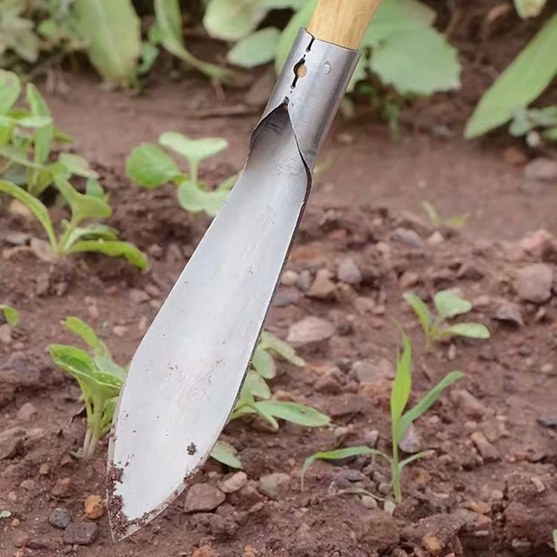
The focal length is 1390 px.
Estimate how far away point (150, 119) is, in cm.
103.1
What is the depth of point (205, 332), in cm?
57.8
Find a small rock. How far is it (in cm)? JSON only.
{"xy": [310, 332], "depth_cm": 74.2}
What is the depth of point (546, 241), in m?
0.840
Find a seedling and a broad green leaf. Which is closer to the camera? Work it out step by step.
Seedling: at (395, 419), depth ≈ 64.7 cm
Broad green leaf: at (417, 62), depth ≈ 101.7 cm
Depths: 64.7 < 101.7
Closer: seedling
